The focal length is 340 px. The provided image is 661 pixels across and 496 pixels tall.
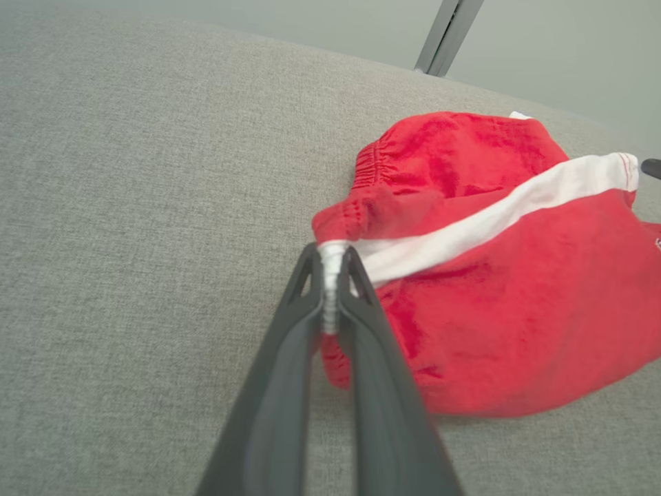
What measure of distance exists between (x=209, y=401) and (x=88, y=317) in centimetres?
6.5

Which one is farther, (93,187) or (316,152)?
(316,152)

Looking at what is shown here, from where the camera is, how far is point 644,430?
0.18 m

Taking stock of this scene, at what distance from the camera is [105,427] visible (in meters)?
0.12

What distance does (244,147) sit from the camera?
221 mm

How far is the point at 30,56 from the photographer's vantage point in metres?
0.24

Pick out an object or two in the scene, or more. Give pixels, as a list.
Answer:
- bunched white fabric (329, 285)

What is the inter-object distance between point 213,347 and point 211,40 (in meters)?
0.29

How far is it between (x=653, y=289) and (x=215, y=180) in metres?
0.26

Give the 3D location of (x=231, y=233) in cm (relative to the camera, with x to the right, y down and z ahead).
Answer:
(-5.4, -0.8, 18.1)

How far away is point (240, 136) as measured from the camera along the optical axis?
0.23 meters

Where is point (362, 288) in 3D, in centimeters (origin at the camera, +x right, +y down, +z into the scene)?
(0.8, 1.0, 8.8)

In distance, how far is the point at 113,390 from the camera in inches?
5.19

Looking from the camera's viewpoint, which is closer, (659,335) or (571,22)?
(659,335)

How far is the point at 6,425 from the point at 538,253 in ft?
0.79

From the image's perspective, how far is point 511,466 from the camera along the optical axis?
0.514 ft

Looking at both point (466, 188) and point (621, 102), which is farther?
point (621, 102)

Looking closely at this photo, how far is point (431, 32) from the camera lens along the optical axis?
2.157ft
